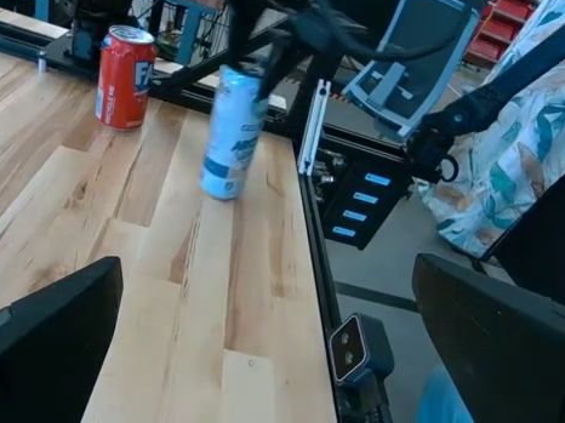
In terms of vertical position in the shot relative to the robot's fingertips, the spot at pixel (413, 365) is further down.
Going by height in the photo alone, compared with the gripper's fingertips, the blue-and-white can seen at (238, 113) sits higher.
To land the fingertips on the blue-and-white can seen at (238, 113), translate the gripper 0 centimeters left, 1 centimeter up and 32 centimeters forward.
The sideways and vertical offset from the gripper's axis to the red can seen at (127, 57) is 14 centimeters left and 7 centimeters up.
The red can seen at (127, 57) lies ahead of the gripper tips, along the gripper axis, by 41 centimeters.
